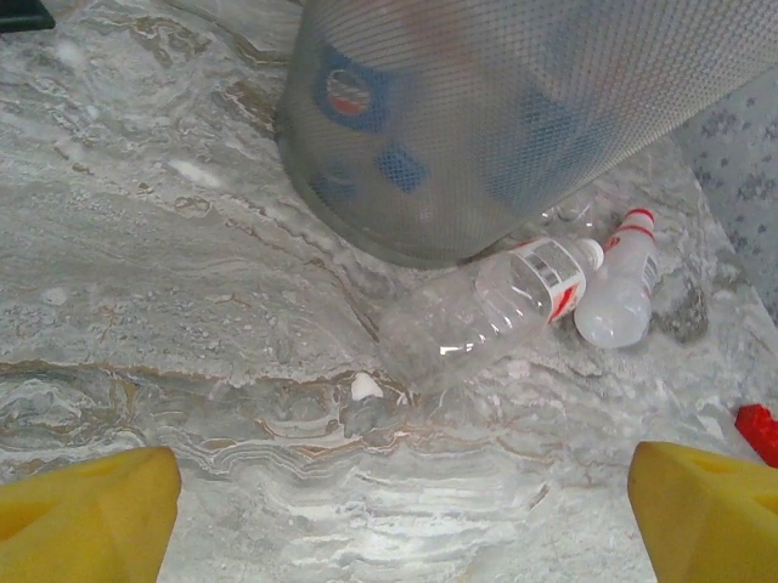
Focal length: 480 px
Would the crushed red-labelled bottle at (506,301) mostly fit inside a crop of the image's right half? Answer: yes
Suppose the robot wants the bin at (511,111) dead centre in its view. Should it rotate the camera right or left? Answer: right
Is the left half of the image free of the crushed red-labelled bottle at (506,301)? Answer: yes
